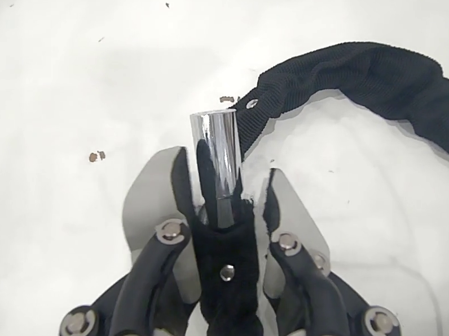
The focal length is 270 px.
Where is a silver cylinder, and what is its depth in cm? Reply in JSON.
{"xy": [218, 153], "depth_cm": 11.2}
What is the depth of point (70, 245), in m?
0.138
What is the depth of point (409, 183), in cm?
13.6
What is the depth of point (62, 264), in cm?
13.6
